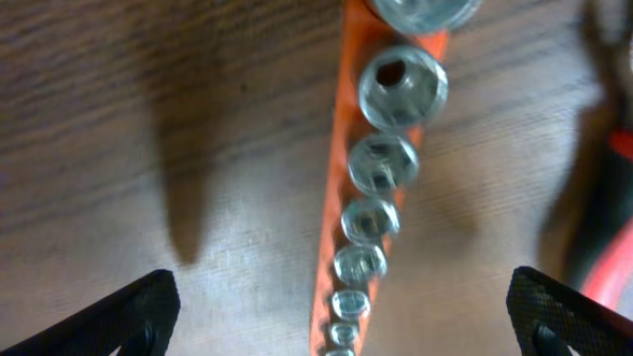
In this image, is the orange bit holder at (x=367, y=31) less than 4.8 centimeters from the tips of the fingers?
no
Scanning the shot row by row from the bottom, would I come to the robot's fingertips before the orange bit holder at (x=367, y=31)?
yes
